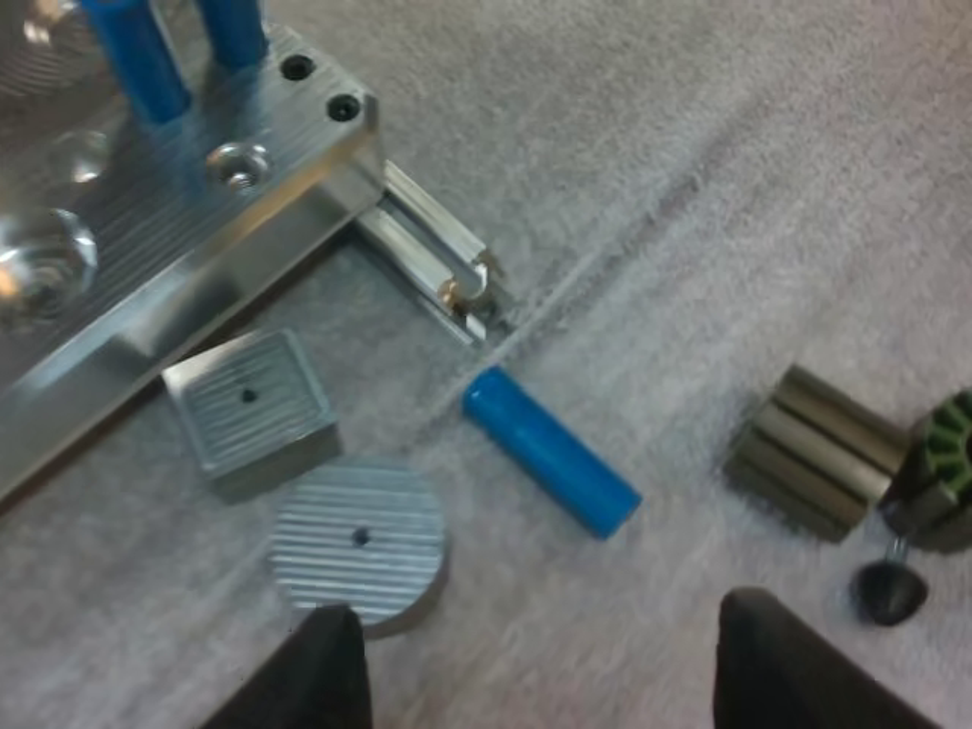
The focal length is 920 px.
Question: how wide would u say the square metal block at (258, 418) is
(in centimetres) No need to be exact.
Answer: approx. 4 cm

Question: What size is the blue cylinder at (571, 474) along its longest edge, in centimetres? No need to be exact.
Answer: approx. 6 cm

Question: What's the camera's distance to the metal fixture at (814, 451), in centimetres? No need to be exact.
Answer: approx. 27 cm

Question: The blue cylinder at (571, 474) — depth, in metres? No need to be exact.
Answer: approx. 0.28 m

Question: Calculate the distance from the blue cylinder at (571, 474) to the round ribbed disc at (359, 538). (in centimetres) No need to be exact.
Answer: approx. 7 cm

